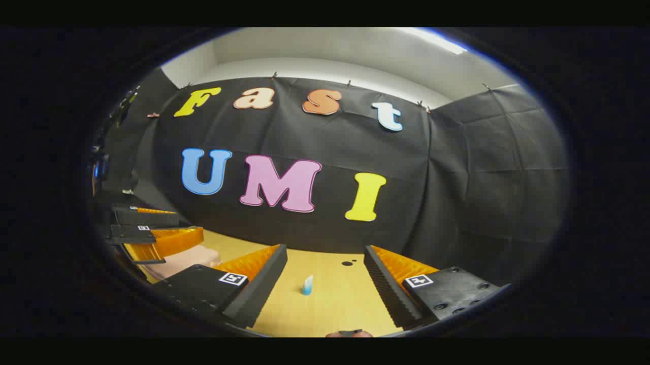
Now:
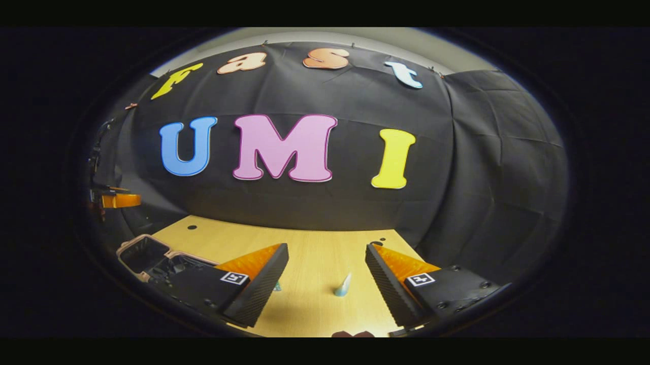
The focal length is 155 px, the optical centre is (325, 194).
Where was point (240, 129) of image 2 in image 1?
[249, 166]
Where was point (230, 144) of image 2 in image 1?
[240, 176]
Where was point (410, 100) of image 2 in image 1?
[387, 143]
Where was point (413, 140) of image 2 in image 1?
[384, 181]
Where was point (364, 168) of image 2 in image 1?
[340, 203]
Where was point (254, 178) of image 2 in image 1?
[255, 204]
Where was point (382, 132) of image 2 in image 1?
[357, 175]
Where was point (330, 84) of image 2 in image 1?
[320, 133]
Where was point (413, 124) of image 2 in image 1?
[386, 167]
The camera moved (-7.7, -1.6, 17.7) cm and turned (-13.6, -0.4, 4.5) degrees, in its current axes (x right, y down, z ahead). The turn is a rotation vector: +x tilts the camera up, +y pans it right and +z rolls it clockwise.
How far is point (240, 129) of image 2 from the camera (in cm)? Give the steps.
Same point in image 1: (249, 166)
Lens distortion: too large to triangulate
Estimated depth: about 46.4 cm
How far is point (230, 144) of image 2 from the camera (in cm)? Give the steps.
Same point in image 1: (240, 176)
Lens distortion: too large to triangulate
Estimated depth: about 48.2 cm
